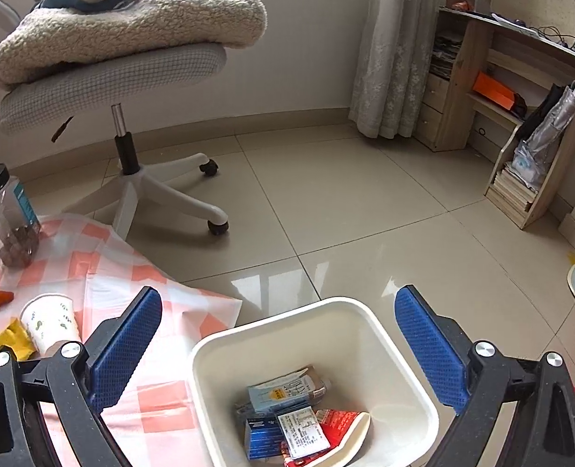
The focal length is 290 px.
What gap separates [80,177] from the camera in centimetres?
98.4

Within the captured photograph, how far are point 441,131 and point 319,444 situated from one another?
4.439 ft

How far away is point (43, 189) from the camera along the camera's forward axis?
91.3 cm

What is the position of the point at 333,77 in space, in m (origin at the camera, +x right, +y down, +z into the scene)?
(0.228, -0.746, 1.230)

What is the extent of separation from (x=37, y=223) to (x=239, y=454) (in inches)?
19.76

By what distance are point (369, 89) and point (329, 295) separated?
2.933 ft

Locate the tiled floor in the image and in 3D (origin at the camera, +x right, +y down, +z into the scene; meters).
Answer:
[373,204], at (0.289, -0.094, 0.930)

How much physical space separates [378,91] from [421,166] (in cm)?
37.4

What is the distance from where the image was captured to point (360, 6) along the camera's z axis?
3.294 feet

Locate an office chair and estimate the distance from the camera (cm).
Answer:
[131,166], 69.7 cm

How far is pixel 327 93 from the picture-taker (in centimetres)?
128.3

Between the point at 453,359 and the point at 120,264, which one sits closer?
the point at 453,359

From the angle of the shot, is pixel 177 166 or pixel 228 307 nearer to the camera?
pixel 228 307

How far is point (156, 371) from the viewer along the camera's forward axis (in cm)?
26.6

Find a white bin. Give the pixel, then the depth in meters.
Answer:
(313, 400), 0.434 meters

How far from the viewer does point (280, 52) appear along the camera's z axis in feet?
3.518

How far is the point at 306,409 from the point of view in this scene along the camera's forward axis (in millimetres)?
390

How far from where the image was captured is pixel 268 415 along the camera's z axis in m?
0.396

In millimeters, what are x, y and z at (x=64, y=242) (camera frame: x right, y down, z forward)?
(-378, 23, 384)
